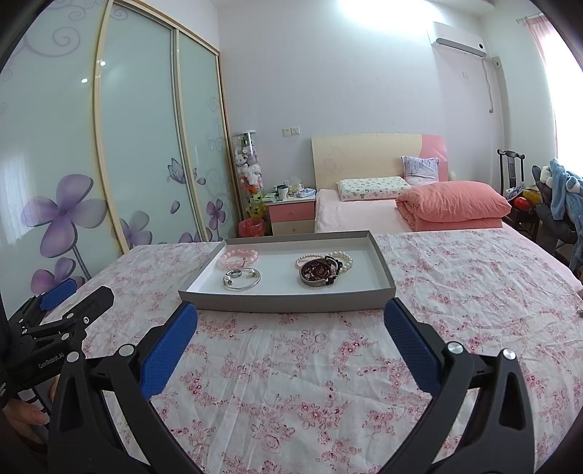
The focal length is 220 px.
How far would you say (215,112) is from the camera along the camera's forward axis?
195.1 cm

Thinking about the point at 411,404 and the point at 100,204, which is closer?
the point at 411,404

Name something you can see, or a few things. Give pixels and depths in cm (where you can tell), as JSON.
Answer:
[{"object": "grey tray", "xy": [291, 302], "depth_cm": 29.2}, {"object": "floral bedspread", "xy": [455, 291], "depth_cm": 27.5}, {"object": "pearl bracelet", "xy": [344, 257]}]

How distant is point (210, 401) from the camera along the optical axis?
0.177 m

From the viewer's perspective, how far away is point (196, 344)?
0.260m

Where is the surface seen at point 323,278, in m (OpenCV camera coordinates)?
(0.052, 0.068, 0.360)

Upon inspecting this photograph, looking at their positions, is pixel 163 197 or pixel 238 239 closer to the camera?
pixel 238 239

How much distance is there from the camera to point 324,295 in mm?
281

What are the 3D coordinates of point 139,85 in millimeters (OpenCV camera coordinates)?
(-952, -947, 927)

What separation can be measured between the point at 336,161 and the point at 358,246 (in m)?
1.881

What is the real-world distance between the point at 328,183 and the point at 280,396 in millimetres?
2192

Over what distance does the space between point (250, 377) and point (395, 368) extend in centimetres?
15.7

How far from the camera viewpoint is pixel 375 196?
5.861 ft

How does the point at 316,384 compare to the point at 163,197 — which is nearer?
the point at 316,384

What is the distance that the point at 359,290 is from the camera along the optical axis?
0.330 m

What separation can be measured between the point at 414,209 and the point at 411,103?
4.921 ft

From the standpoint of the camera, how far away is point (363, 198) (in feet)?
5.941

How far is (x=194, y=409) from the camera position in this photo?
0.166m
